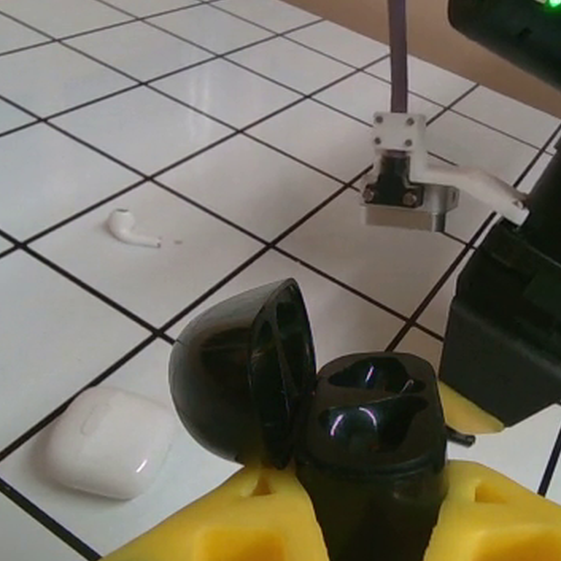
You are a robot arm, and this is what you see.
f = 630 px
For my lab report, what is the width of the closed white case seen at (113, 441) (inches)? 1.9 inches
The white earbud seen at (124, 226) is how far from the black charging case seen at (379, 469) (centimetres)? 32.4 centimetres
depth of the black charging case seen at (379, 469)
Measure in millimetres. 77 millimetres
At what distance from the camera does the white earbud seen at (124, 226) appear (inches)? 14.4 inches
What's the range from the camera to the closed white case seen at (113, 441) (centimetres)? 25.3 centimetres
